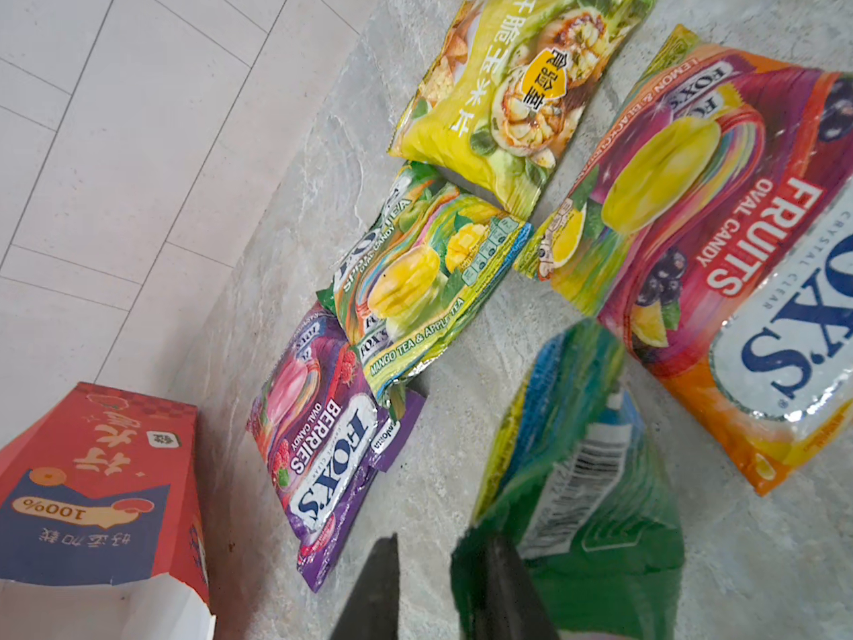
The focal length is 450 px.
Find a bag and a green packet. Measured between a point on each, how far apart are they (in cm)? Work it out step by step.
Bag: pixel (797, 217), depth ≈ 15.8 cm
Green packet: pixel (417, 277), depth ≈ 26.8 cm
Gap across the image ≈ 14.1 cm
Depth gap = 26.8 - 15.8 = 11.0 cm
Total distance = √(gap across the image² + depth gap²) = √(14.1² + 11.0²) = 17.9 cm
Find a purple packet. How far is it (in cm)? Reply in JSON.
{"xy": [327, 436], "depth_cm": 30.1}
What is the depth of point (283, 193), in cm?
52.0
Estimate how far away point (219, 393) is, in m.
0.48
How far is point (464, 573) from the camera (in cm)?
8.5
